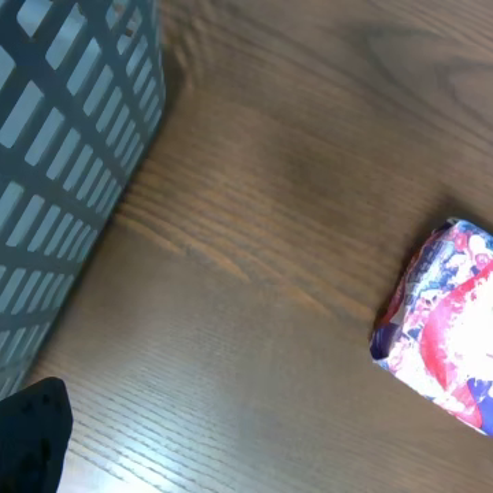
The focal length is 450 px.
what sideways move puts the gripper in line with the red-purple packet?
[A] left by 14 centimetres
[B] right by 14 centimetres
[B] right by 14 centimetres
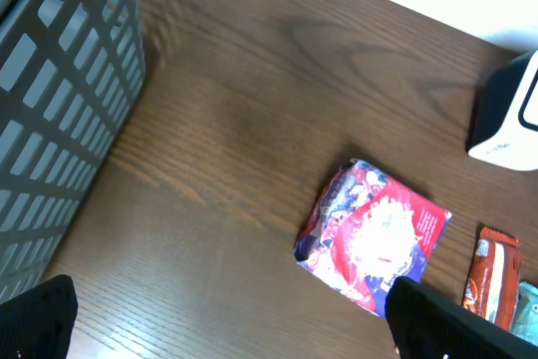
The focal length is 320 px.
what sideways move puts the gripper in line with the packet near (494,270)?
[A] left by 31 centimetres
[B] right by 31 centimetres
[B] right by 31 centimetres
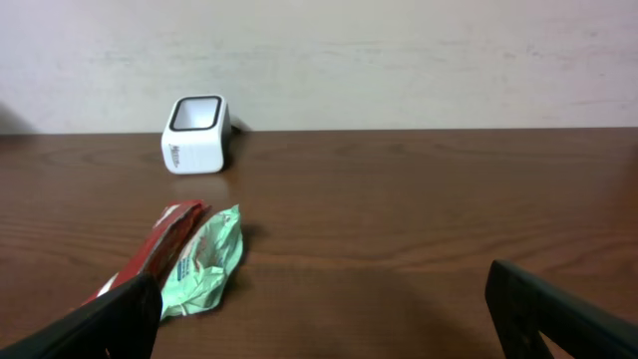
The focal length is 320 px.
what sideways move puts the gripper in line with the red packet?
[A] left by 15 centimetres
[B] right by 15 centimetres
[A] left by 15 centimetres
